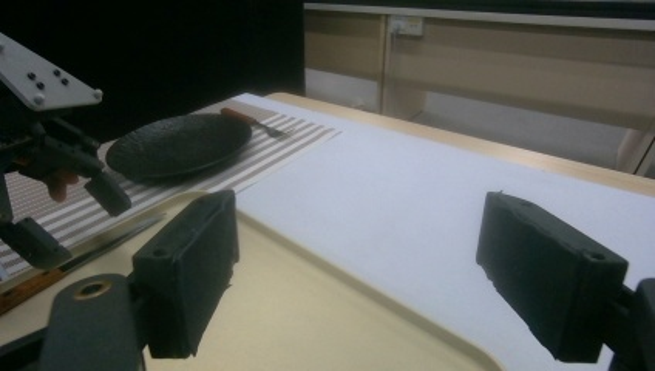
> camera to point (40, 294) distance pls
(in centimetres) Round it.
30
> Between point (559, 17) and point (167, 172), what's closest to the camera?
point (167, 172)
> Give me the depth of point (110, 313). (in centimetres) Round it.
5
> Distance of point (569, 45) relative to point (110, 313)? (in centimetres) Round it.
158
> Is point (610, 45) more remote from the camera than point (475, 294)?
yes
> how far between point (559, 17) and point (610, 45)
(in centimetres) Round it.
22
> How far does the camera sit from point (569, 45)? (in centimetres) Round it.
122
